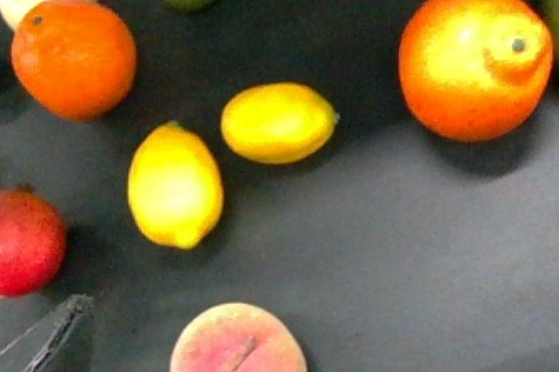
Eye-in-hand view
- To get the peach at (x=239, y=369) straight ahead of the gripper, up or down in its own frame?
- Down.
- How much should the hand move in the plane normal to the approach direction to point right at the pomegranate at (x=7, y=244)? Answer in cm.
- 21.5 centimeters left / 19.8 centimeters down.
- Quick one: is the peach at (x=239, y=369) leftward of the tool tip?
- Yes.
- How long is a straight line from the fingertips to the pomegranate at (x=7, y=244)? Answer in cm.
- Roughly 41.4 centimeters.
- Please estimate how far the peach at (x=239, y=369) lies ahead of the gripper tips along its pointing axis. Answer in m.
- Roughly 0.191 meters.
